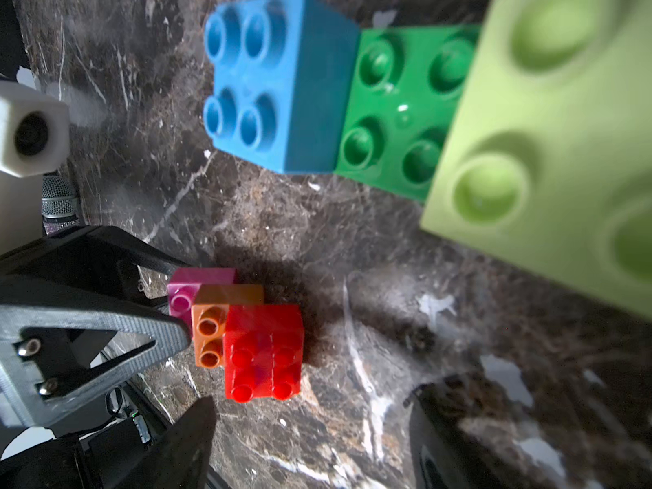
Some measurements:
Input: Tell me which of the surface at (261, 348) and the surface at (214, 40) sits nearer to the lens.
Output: The surface at (214, 40).
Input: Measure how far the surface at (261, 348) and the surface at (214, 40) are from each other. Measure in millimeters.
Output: About 94 millimeters.
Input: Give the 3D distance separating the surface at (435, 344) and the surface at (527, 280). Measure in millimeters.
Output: About 32 millimeters.
